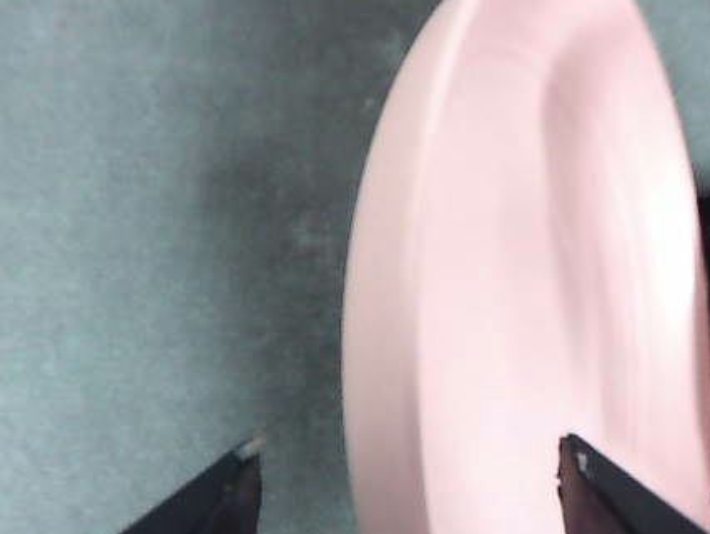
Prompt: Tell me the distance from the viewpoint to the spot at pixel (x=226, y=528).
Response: 0.106 m

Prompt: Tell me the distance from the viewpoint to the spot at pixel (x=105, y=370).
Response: 0.267 m

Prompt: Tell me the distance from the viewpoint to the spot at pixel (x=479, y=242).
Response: 0.213 m

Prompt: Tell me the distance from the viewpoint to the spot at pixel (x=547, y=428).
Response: 0.224 m

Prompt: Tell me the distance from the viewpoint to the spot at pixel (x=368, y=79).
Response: 0.284 m

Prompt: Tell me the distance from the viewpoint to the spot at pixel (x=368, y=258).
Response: 0.121 m

